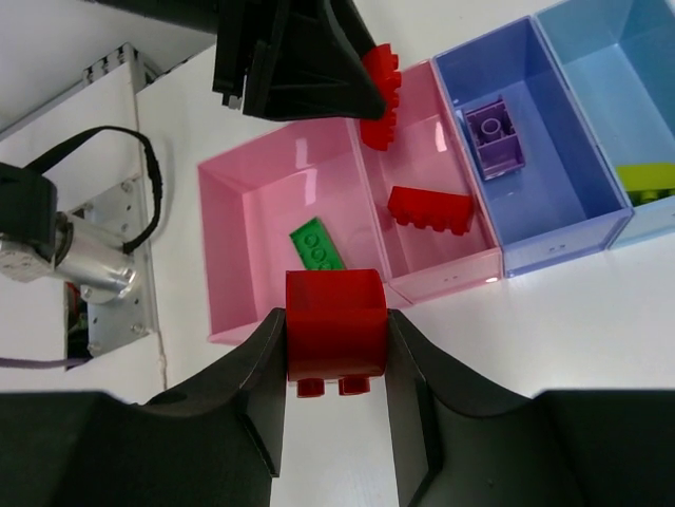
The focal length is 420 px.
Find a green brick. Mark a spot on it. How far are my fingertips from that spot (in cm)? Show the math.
Where the fingertips would meet: at (337, 319), depth ≈ 14.9 cm
Green brick: at (314, 247), depth ≈ 37.1 cm
Ahead = object depth - fingertip depth = 37.1 - 14.9 = 22.2 cm
Right of the fingertips ≈ -2.4 cm
Down from the fingertips ≈ -3.1 cm
Distance = √(ahead² + right² + down²) = √(22.2² + (-2.4)² + (-3.1)²) = 22.5 cm
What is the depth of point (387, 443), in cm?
31.8
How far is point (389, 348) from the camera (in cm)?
12.7
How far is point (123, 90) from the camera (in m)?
0.561
